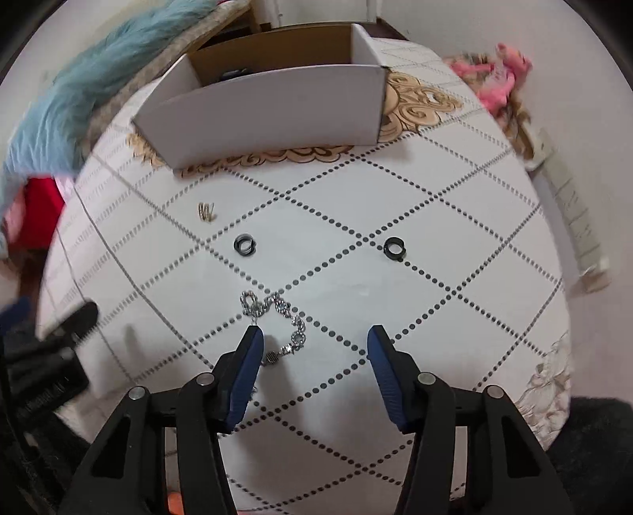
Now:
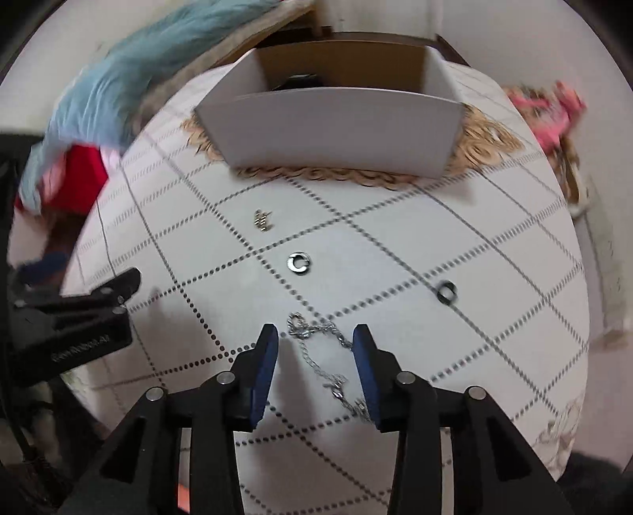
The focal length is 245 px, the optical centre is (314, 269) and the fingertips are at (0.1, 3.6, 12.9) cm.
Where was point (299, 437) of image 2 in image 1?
[282, 423]
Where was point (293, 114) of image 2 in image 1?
[222, 106]
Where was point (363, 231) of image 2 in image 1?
[302, 204]
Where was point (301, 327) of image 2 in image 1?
[255, 306]
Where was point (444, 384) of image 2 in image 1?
[408, 340]
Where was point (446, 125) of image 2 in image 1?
[370, 89]
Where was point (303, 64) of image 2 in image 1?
[233, 60]
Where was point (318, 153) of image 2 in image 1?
[252, 139]
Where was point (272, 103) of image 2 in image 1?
[202, 100]
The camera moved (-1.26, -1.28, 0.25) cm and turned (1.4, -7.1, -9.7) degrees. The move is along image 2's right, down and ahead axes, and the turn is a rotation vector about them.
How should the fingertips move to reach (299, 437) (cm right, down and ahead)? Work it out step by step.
Same point in image 1: (282, 423)
Lens distortion: too large to triangulate
Estimated depth ≈ 11.3 cm
Right of the camera ≈ -0.9 cm
Down from the camera ≈ 9.4 cm
From the fingertips = (right, down, depth) - fingertips = (-0.9, 9.4, 11.3) - (0.1, 3.6, 12.9) = (-1.0, 5.8, -1.6) cm
Between the fingers? no
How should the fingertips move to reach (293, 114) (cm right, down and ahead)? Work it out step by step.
Same point in image 1: (222, 106)
Lens distortion: too large to triangulate
Estimated depth ≈ 13.3 cm
Right of the camera ≈ -1.3 cm
Down from the camera ≈ -9.9 cm
From the fingertips = (right, down, depth) - fingertips = (-1.3, -9.9, 13.3) - (0.1, 3.6, 12.9) = (-1.4, -13.5, 0.4) cm
Between the fingers? no
